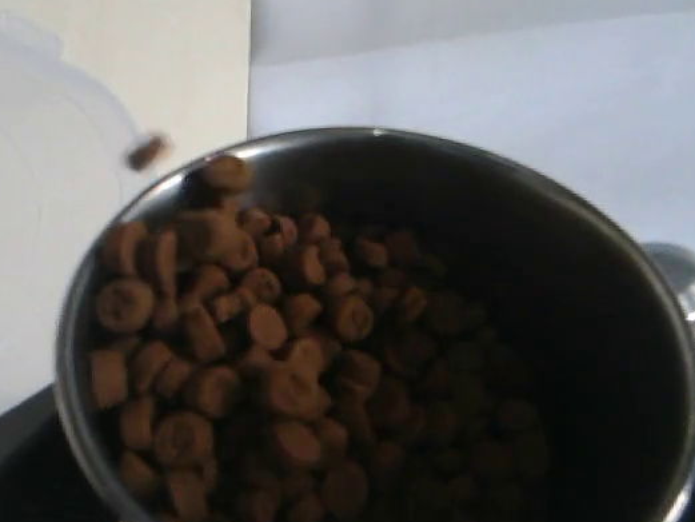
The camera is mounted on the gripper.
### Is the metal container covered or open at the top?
It is open at the top.

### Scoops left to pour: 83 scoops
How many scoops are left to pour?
There are 83 scoops left to pour.

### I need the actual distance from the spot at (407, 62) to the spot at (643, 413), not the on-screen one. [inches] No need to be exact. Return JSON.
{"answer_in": 16}

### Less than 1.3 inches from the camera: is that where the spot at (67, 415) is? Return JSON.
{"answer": false}

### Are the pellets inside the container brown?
Yes, the pellets are brown.

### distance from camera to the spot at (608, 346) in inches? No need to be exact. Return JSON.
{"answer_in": 4}

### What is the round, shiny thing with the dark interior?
A metal container

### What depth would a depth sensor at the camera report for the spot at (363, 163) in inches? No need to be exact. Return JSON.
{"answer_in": 5}

